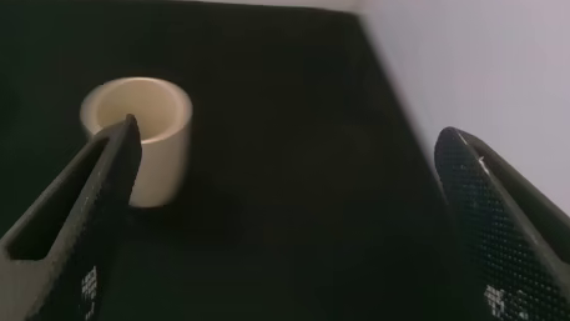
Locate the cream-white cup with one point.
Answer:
(147, 139)

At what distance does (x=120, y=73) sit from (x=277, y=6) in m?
0.30

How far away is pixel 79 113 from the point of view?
1.439 feet

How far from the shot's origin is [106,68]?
491 millimetres

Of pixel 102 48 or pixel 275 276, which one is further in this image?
pixel 102 48

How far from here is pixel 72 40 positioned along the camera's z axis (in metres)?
0.51

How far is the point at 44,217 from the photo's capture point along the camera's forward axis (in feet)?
0.27

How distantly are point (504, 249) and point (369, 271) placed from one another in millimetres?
306

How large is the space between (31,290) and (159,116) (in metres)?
0.31

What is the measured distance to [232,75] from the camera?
0.53 meters

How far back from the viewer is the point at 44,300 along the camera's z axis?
6.5cm

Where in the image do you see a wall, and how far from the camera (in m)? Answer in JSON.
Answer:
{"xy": [539, 38], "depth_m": 0.367}

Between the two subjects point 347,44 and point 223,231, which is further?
point 347,44

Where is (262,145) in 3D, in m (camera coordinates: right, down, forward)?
(-0.026, -0.017, 0.466)

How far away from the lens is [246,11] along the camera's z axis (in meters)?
0.64

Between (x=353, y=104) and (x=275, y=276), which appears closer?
(x=275, y=276)

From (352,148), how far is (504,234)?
0.40 m

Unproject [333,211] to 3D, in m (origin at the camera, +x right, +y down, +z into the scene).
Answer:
(0.049, 0.052, 0.421)

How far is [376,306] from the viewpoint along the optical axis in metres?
0.36
